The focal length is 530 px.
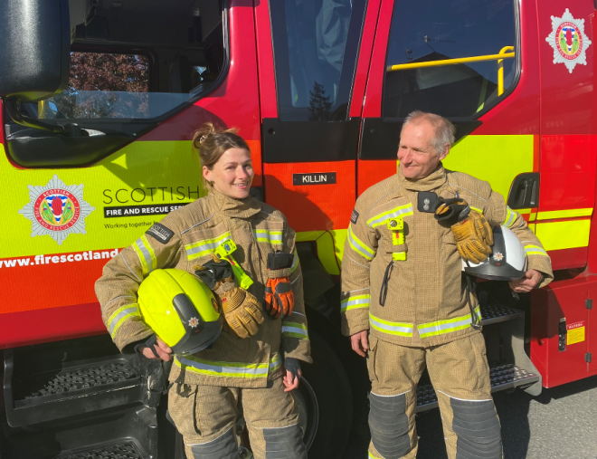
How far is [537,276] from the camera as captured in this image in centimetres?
217

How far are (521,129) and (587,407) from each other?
1.89m

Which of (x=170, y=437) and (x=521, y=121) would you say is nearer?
(x=170, y=437)

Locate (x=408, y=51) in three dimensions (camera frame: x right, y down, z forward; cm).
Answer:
(49, -80, 238)

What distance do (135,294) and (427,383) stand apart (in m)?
1.67

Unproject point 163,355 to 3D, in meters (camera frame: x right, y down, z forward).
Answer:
(-0.43, 0.40, 1.68)

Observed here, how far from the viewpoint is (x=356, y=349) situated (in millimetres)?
2295

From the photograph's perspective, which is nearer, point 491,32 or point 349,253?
point 349,253

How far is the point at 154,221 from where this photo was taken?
1.99 m

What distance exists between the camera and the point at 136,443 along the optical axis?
2094 mm

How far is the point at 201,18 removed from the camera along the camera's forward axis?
2346mm

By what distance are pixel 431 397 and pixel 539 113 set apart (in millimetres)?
1507

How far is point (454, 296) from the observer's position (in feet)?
7.01

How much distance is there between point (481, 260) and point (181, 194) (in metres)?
1.16

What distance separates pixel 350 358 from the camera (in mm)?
2584

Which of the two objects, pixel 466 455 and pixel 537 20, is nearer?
pixel 466 455

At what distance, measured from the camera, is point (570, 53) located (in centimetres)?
273

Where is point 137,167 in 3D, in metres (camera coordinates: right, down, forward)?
(-0.58, -0.22, 1.94)

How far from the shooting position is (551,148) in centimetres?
273

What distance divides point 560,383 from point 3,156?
2979 mm

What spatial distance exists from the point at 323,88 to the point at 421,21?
60cm
